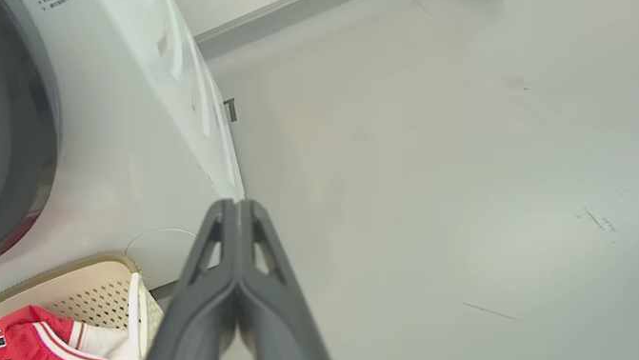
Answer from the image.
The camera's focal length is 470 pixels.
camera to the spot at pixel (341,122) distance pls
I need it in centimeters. 84.2 cm.
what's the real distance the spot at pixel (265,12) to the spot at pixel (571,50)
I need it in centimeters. 57.1 cm.
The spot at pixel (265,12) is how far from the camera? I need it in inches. 40.3 in.
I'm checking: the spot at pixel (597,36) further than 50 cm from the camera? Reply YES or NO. YES.
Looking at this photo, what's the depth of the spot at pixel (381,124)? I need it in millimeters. 812 mm.
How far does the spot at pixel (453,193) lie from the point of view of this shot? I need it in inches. 26.5 in.
